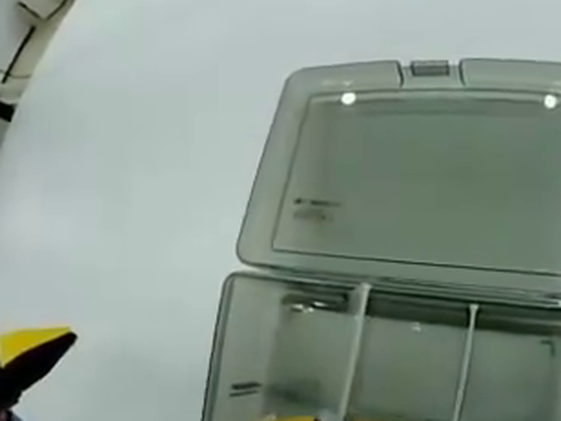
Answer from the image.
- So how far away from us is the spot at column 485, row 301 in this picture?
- About 4.7 inches.
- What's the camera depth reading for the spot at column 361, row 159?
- About 7.2 inches.
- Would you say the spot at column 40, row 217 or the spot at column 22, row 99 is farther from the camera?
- The spot at column 22, row 99.
